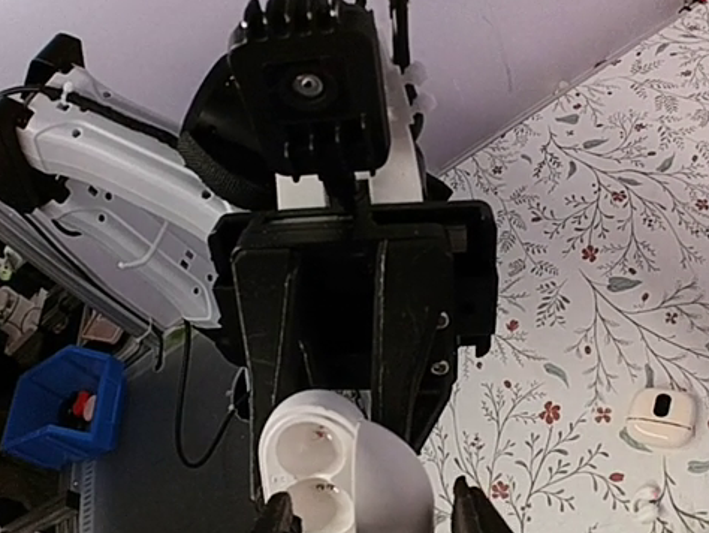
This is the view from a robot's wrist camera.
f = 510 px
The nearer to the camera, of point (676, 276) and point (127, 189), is point (127, 189).
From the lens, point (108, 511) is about 62 cm away.
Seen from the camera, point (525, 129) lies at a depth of 61 cm.
